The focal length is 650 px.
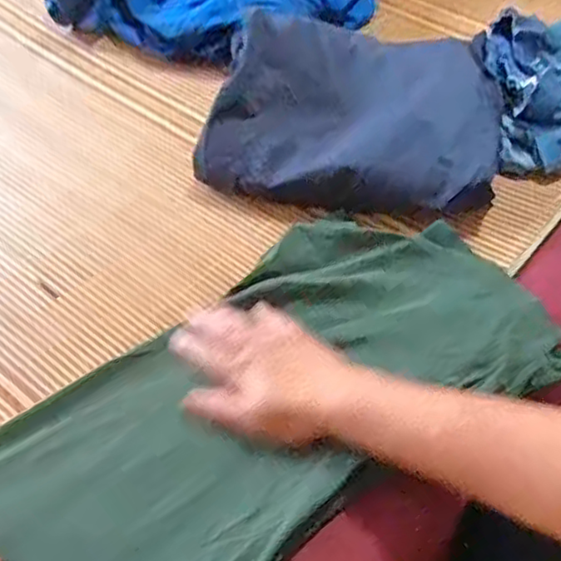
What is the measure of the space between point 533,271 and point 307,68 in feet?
1.065

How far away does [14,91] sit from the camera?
85.4 centimetres

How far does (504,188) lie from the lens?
2.101 feet

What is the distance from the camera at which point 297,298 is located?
58.3cm

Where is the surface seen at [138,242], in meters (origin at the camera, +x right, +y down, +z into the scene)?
(-0.132, -0.026, 0.659)

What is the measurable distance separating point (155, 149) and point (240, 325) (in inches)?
11.12

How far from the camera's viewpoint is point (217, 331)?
55.3 centimetres

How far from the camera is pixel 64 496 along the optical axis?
1.527 ft

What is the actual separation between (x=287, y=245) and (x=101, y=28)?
0.433 m

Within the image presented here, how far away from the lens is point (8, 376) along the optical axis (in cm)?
55.5

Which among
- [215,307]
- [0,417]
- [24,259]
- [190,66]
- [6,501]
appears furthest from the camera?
[190,66]

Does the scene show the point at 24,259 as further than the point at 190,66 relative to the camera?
No

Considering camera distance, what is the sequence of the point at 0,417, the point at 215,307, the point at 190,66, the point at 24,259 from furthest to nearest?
1. the point at 190,66
2. the point at 24,259
3. the point at 215,307
4. the point at 0,417

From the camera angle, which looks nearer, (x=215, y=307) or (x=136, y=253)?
(x=215, y=307)

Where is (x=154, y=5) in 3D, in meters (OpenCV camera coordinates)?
(-0.141, -0.306, 0.884)

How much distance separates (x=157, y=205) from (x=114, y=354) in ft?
0.602

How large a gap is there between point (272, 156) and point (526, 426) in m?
0.393

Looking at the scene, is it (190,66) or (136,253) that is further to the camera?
(190,66)

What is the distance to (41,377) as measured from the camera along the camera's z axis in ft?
1.817

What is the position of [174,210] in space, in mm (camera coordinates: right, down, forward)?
(-100, -57, 683)

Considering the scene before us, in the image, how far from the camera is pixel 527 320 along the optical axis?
20.51 inches

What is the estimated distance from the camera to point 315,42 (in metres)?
0.766

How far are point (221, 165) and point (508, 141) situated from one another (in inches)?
11.06
